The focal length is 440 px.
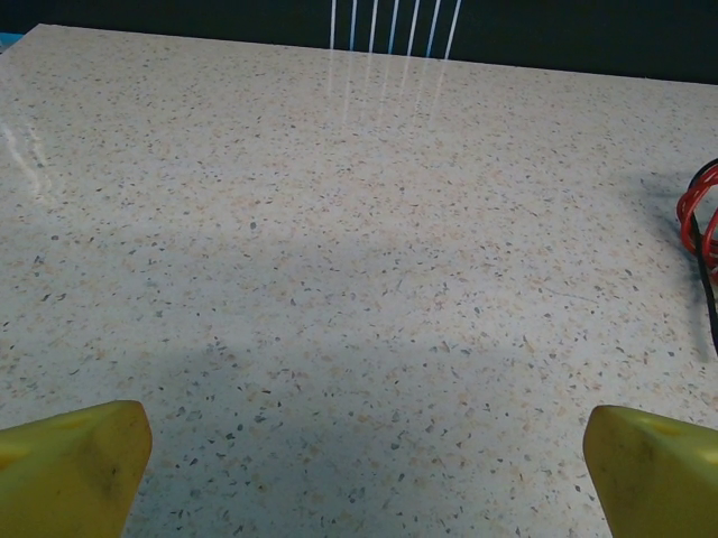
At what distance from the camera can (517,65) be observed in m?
0.428

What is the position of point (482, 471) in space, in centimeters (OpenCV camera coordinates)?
(4.7, 7.7, 16.4)

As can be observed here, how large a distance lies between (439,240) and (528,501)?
0.135m

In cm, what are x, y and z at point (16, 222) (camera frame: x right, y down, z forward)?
(-17.8, -2.4, 22.4)

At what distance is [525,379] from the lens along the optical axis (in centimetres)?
19.2

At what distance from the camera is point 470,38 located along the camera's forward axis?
0.408 metres

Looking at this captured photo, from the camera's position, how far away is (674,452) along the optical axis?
2.74 inches

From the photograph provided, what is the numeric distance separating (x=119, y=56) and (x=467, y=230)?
12.58 inches

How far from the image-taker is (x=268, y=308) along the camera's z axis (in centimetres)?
20.4

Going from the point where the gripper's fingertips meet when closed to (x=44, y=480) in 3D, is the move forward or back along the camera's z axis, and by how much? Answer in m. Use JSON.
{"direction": "back", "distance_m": 0.027}

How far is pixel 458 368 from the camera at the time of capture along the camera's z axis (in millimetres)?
192

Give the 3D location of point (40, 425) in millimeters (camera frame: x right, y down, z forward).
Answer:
(-58, 29, 79)

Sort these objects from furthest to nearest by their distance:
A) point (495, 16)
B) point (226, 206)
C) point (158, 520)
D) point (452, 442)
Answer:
point (495, 16), point (226, 206), point (452, 442), point (158, 520)

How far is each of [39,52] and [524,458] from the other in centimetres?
44.4

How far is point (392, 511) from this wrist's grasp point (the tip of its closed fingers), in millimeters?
78

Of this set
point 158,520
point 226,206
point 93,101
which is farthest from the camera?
point 93,101

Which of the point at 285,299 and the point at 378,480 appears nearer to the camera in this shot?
the point at 378,480

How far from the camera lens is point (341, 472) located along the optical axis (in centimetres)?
15.9

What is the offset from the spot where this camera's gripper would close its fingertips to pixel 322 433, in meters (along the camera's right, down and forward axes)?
(-0.015, 0.029, 0.075)

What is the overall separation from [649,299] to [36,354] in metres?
0.293

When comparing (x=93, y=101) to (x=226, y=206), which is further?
(x=93, y=101)

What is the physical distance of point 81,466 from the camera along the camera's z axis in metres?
0.074

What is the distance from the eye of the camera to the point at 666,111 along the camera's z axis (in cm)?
38.8

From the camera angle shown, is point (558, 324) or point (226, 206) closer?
point (558, 324)

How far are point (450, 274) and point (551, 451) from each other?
0.311ft

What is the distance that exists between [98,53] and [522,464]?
1.388 ft

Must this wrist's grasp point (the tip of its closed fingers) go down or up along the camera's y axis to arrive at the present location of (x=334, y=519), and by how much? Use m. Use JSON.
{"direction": "down", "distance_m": 0.052}
